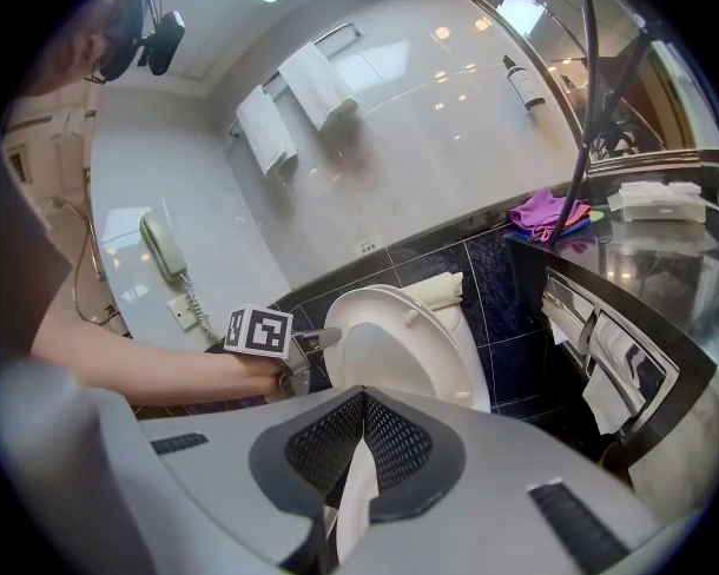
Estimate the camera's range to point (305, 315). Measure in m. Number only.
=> 0.796
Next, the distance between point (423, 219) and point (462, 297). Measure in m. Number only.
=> 0.279
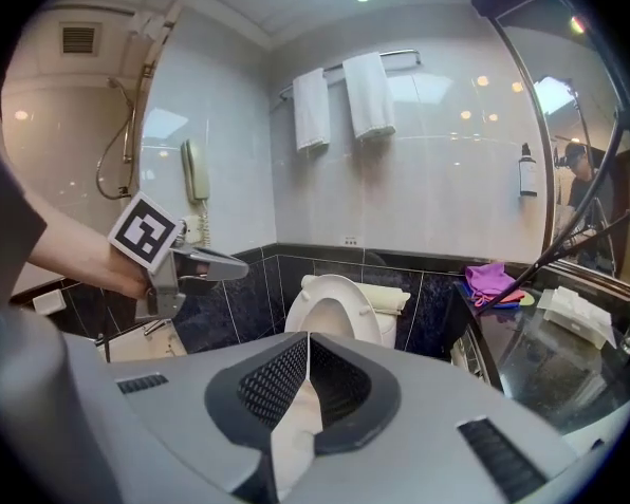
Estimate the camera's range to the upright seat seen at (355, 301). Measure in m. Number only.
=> 0.470
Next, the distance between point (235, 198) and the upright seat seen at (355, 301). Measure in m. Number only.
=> 0.603
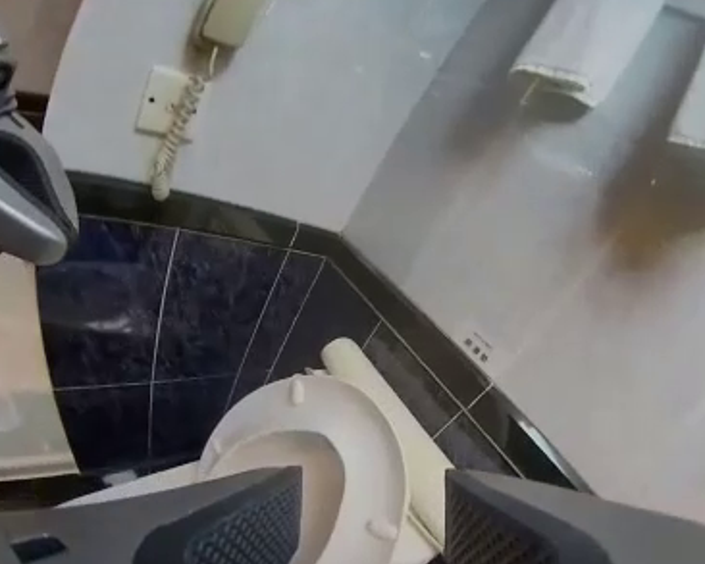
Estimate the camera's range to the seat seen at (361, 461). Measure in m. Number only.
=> 0.305
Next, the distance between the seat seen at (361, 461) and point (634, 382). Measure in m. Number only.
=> 0.366
